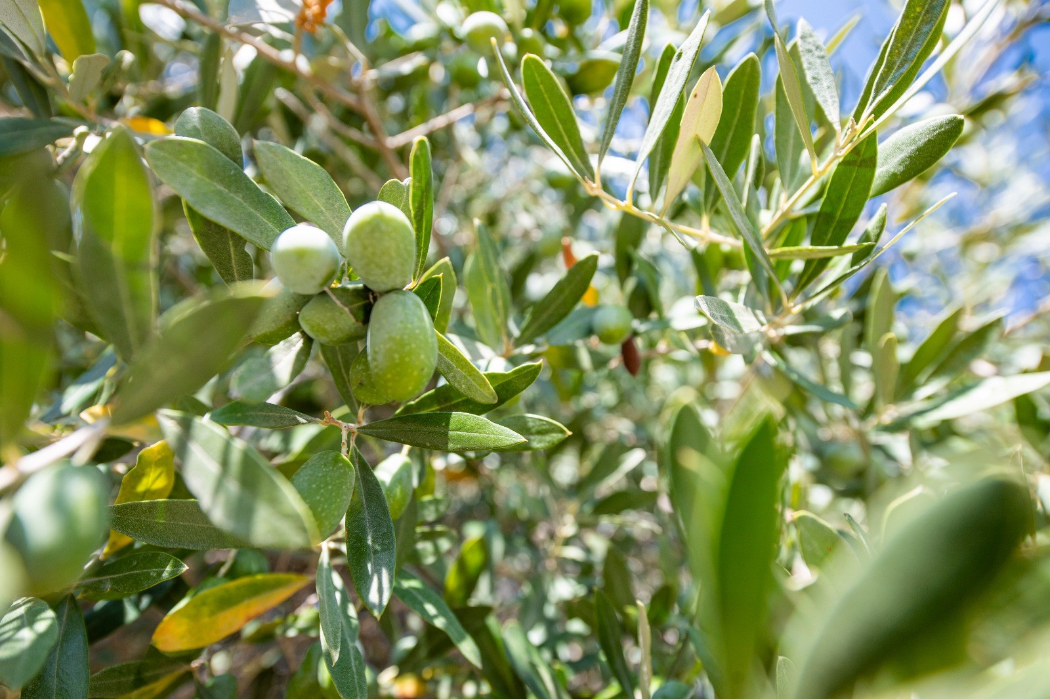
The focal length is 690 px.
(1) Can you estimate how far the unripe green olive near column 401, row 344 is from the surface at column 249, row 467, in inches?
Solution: Approximately 1.4 inches.
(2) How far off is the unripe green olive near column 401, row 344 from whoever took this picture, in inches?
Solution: 5.5 inches.
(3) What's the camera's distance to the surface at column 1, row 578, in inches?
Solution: I'd say 4.2 inches.
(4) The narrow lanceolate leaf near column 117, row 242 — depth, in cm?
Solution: I'd estimate 12.4 centimetres.
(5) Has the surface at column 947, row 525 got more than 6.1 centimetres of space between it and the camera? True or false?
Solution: True.
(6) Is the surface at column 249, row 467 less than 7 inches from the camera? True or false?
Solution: True.
